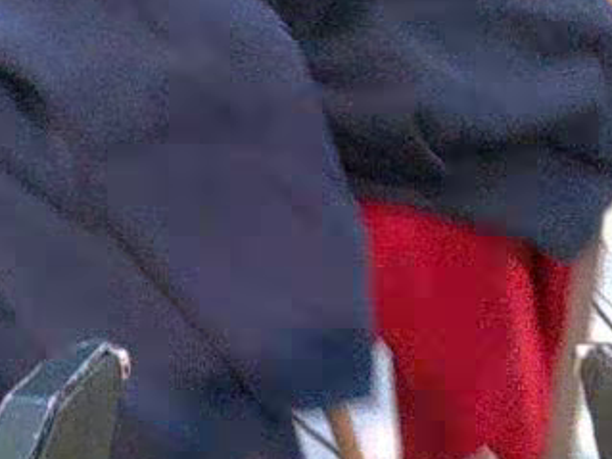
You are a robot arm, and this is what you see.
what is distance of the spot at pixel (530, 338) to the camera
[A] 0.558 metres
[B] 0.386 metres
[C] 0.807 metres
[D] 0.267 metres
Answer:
[B]
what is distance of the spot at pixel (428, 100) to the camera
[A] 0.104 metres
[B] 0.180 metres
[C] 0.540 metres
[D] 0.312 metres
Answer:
[D]
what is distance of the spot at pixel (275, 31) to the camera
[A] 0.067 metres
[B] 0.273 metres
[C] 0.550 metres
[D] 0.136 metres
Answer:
[B]
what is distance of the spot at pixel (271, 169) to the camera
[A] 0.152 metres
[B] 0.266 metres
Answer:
[B]
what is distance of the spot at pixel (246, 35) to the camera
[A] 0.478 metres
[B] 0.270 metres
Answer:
[B]
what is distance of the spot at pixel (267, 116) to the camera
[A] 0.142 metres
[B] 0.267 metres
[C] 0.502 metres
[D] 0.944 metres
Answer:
[B]
